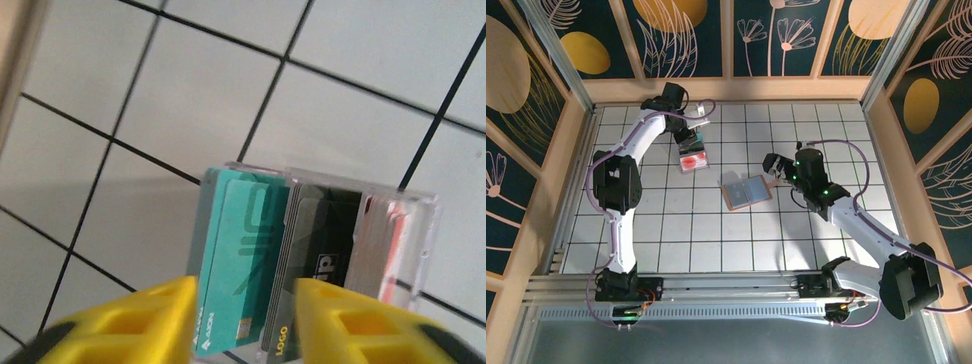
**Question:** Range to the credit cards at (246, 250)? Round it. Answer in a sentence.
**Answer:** The range from the camera to the credit cards at (246, 250) is 15 centimeters.

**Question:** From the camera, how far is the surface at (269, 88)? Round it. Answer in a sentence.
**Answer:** The camera sees the surface at (269, 88) at a depth of 20 centimeters.

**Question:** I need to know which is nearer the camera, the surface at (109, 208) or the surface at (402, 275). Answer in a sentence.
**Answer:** Checking the surface at (109, 208) against the surface at (402, 275), the one with less depth is the surface at (402, 275).

